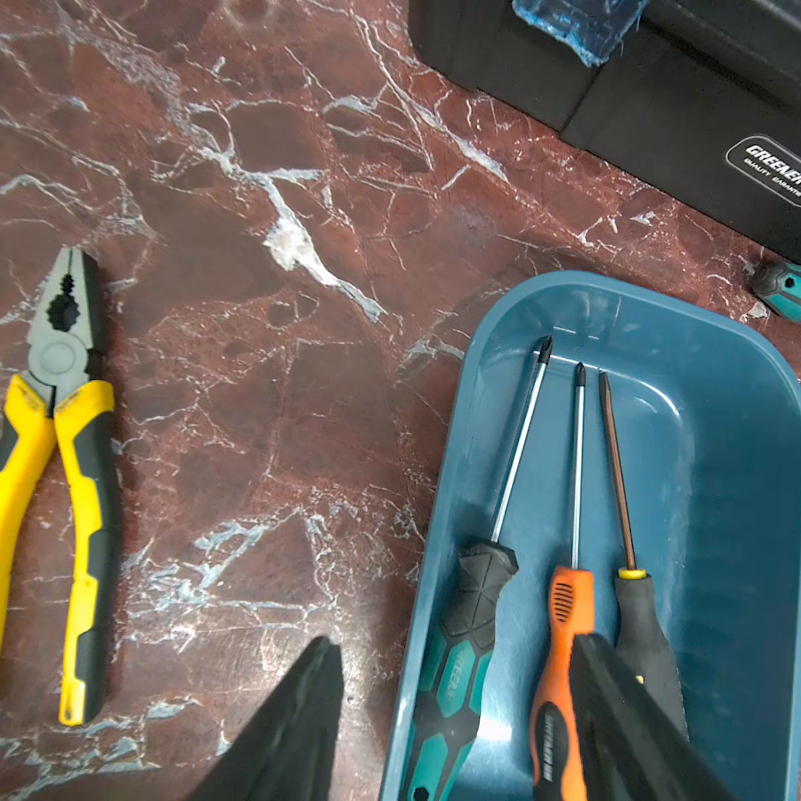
[request] Left or right: which way must the jaws travel to line up with the shallow teal plastic storage box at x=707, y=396?
[a] left [b] right
[reply] b
[request] What's the remaining forward stroke to the shallow teal plastic storage box?
[a] 0.255 m [b] 0.431 m [c] 0.729 m [d] 0.151 m
[reply] d
[request] gripper pushed 0.04 m where it points... still short of the black-handled screwdriver at x=463, y=638?
[a] No [b] Yes
[reply] b
